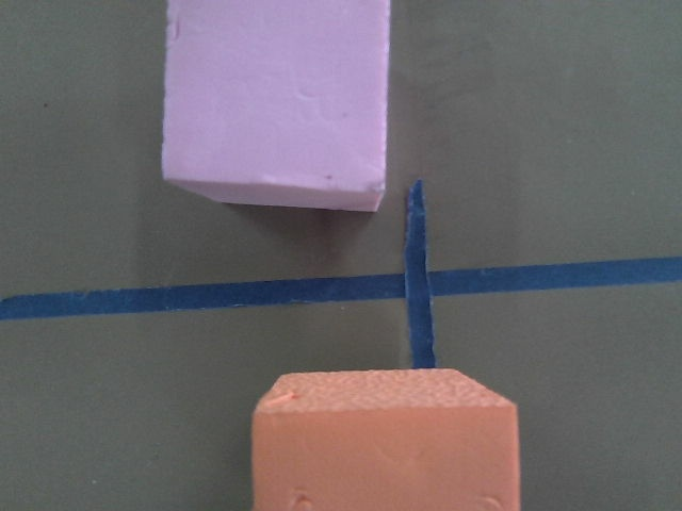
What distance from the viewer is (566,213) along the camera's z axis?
0.19m

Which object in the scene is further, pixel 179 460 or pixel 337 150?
pixel 179 460

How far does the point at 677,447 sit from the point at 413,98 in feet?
0.56

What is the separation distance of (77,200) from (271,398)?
5.07 inches

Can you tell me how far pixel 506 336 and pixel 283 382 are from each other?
0.10m

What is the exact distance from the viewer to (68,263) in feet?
0.65

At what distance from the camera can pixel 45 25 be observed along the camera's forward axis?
20.0 centimetres

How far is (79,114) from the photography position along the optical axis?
7.83 inches

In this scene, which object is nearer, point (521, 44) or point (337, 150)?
point (337, 150)

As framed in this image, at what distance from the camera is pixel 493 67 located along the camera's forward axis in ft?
0.64

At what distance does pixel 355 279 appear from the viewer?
19.4 centimetres

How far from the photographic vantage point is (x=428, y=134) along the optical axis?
0.642 feet

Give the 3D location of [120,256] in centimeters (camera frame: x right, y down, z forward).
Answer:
(-8.8, -0.1, 19.7)

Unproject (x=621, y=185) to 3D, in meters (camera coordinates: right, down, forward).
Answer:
(0.109, -0.028, 0.192)

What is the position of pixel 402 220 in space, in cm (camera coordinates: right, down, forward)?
(2.4, -1.4, 19.4)

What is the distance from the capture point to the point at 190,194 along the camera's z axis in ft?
0.64

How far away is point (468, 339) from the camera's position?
0.19m

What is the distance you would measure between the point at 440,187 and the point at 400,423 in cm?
10.7

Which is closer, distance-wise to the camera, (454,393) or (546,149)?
(454,393)

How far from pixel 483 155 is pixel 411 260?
50 mm

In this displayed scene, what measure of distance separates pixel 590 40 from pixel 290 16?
0.13 metres
